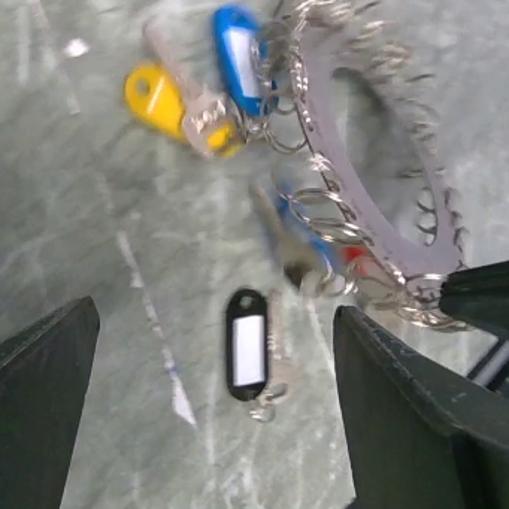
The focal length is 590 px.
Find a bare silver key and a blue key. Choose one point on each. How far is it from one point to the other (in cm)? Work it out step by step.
Bare silver key: at (209, 111), depth ≈ 22.6 cm
Blue key: at (235, 24), depth ≈ 23.1 cm
Gap in the image plane ≈ 3.7 cm
Depth gap = 23.1 - 22.6 = 0.5 cm
Straight-line distance = √(gap in the image plane² + depth gap²) = √(3.7² + 0.5²) = 3.7 cm
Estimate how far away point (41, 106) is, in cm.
19.1
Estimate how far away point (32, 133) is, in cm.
19.0
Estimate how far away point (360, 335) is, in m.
0.120
